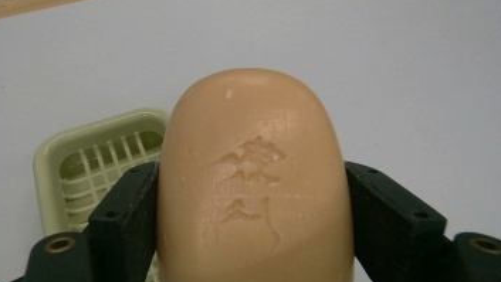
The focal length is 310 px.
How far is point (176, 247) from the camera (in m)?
0.07
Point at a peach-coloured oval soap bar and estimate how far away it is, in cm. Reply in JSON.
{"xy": [256, 233], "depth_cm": 7.1}
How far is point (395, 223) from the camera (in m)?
0.07
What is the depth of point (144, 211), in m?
0.08
